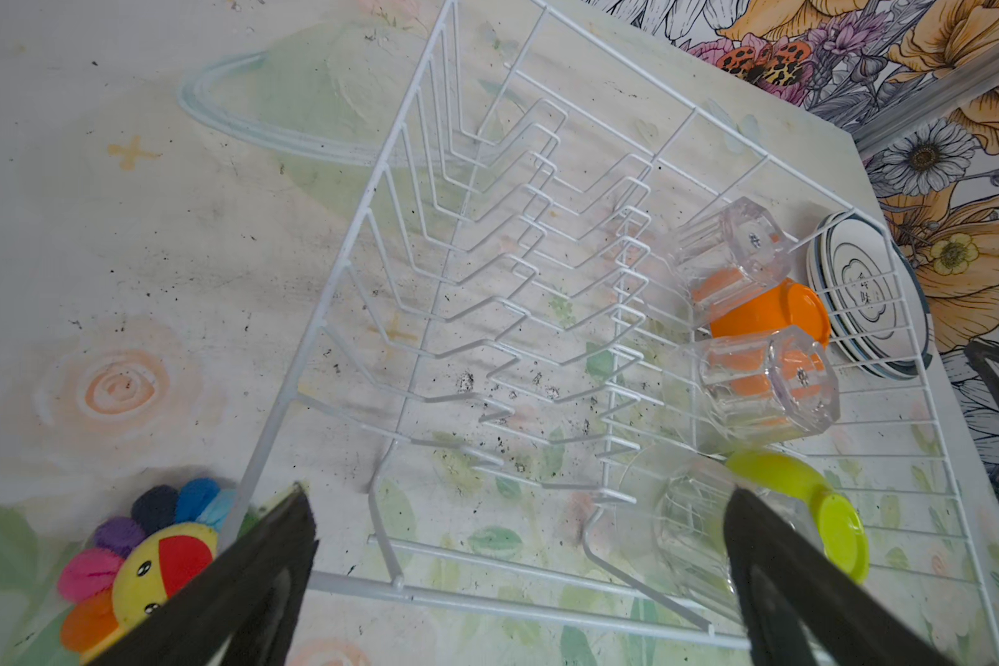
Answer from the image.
In image coordinates, is the end effector's position left of the plush flower toy? (Y/N)
N.

Look at the dish rack located at (526, 188): is the plush flower toy to its left or its right in the photo?
Left.

Advancing 3 centimetres: do the gripper fingertips stop short of the plush flower toy? (Y/N)
Y.

Up or down in the image: which way must the plush flower toy move to reach the dish rack located at (526, 188)?
Up.

To reach where the plush flower toy sits, must the dish rack located at (526, 188) move closer to the camera or farther from the camera?
Closer.

